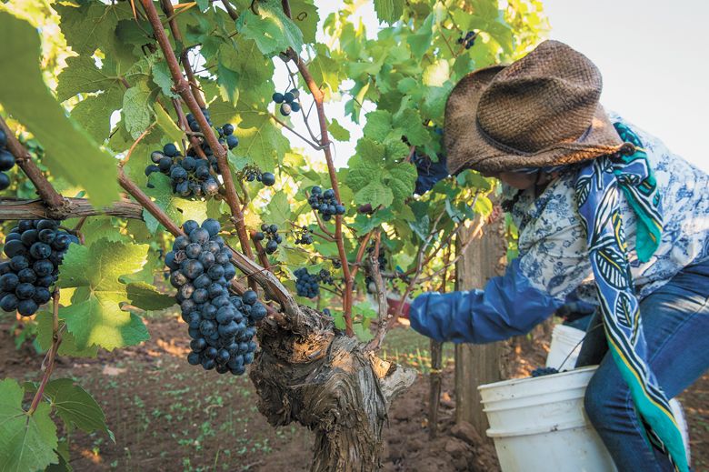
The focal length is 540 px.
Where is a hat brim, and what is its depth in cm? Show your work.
Location: (502, 155)
Edge pixels: (445, 124), (616, 151)
Apparent size = sqrt((616 - 445)**2 + (151 - 124)**2) = 173 px
Real size ~ 34.1 cm
Depth = focal length * real size / apparent size = 540 * 34.1 / 173 = 106.4 cm
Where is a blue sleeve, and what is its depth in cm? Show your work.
Location: (484, 310)
Edge pixels: (411, 321), (562, 301)
Apparent size = sqrt((562 - 411)**2 + (321 - 301)**2) = 152 px
Real size ~ 33.0 cm
Depth = focal length * real size / apparent size = 540 * 33.0 / 152 = 117.2 cm
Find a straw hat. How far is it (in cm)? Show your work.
Location: (529, 114)
Edge pixels: (445, 132), (600, 95)
Apparent size = sqrt((600 - 445)**2 + (132 - 95)**2) = 159 px
Real size ~ 29.9 cm
Depth = focal length * real size / apparent size = 540 * 29.9 / 159 = 101.5 cm
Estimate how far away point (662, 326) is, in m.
1.025
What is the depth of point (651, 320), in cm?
103.9
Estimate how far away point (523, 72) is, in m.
1.013
